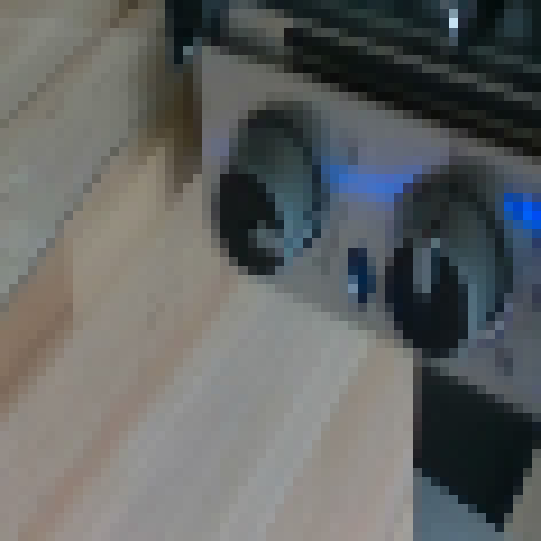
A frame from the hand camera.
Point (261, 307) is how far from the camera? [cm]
52.7 cm
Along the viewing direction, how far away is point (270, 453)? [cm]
56.7 cm
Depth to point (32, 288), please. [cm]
36.9 cm
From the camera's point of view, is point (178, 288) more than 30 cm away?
Yes
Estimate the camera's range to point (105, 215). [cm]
39.9 cm
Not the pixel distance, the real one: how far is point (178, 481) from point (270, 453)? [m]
0.090 m
